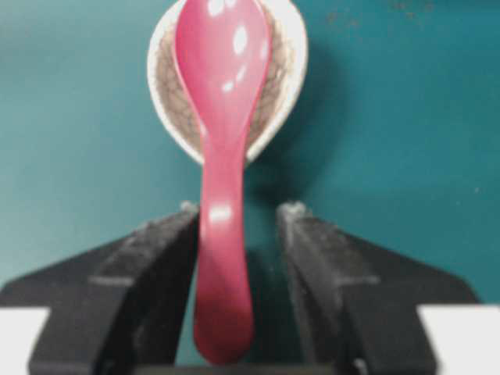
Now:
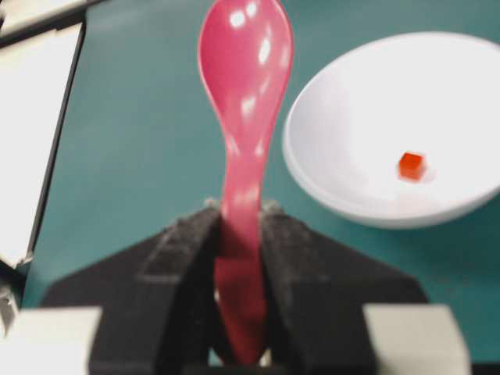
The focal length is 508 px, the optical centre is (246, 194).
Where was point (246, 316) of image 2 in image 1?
moved
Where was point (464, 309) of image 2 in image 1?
[436, 41]
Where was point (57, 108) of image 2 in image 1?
out of view
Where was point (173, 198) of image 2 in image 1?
out of view
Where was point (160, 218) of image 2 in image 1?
out of view
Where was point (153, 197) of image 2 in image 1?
out of view
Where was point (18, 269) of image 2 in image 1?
out of view
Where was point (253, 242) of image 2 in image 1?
moved
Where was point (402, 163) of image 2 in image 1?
out of view
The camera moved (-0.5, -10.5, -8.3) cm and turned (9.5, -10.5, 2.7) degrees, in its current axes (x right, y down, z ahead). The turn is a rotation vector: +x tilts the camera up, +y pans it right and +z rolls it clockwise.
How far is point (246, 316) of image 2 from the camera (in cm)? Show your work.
Same point in image 1: it moved, so can't triangulate
Depth by eye ≈ 14.1 cm
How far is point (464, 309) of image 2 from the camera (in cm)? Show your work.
Same point in image 1: (436, 41)
Lens distortion: small
Corrected for the turn = (436, 41) rotated by (-9.5, 10.5, -2.7) degrees = (535, 109)
Disparity in y = 109 - 309 = -200 px
Pixels from centre = 109 - 194 = -85 px
Depth = (focal length * move down - pixels from centre * move ahead) / disparity = (508 * (-10.5) - (-85) * (-8.3)) / (-200) = (-5334 - 705.5) / (-200) = -6039.5 / (-200) = 30.2 cm
